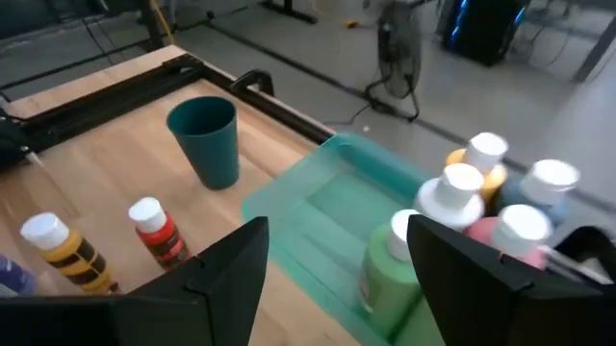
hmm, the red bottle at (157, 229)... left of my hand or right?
Left.

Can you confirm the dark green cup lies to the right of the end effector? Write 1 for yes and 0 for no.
0

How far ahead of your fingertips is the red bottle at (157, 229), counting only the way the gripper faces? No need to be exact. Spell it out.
Sixteen centimetres.

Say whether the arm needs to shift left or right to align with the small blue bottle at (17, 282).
Left.

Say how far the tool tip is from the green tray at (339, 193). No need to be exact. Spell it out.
Thirty-two centimetres.

